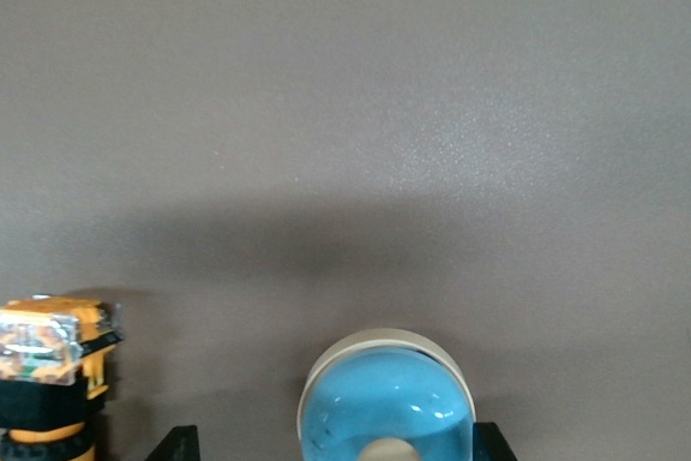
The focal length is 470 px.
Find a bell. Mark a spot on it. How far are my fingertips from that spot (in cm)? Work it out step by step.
Where the fingertips would meet: pixel (335, 432), depth ≈ 16.4 cm
Bell: pixel (388, 442), depth ≈ 13.9 cm
Ahead = object depth - fingertip depth = 13.9 - 16.4 = -2.5 cm
Right of the fingertips ≈ 1.7 cm
Down from the fingertips ≈ -0.6 cm
Straight-line distance = sqrt(ahead^2 + right^2 + down^2) = sqrt((-2.5)^2 + 1.7^2 + (-0.6)^2) = 3.1 cm
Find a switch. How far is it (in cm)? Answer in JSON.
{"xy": [40, 394], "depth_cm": 14.9}
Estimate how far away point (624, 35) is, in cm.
15.5
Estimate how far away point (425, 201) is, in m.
0.164
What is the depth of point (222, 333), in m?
0.173
